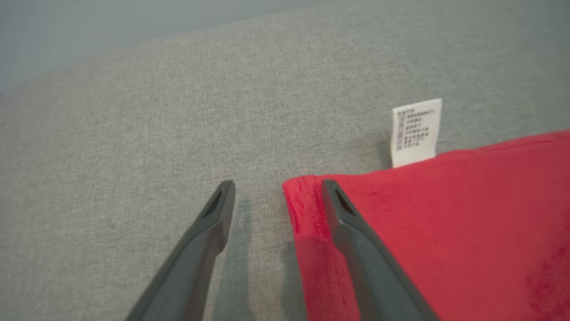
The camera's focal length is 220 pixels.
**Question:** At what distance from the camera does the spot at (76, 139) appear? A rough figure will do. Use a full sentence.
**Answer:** Relative to the camera, the spot at (76, 139) sits at a depth of 6 inches.

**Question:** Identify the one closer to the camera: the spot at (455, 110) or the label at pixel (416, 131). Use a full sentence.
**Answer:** Looking at the spot at (455, 110) and the label at pixel (416, 131), the camera sits closer to the label at pixel (416, 131).

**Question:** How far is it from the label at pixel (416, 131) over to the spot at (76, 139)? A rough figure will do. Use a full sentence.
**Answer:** The estimated distance from the spot at (76, 139) to the label at pixel (416, 131) is 9 inches.

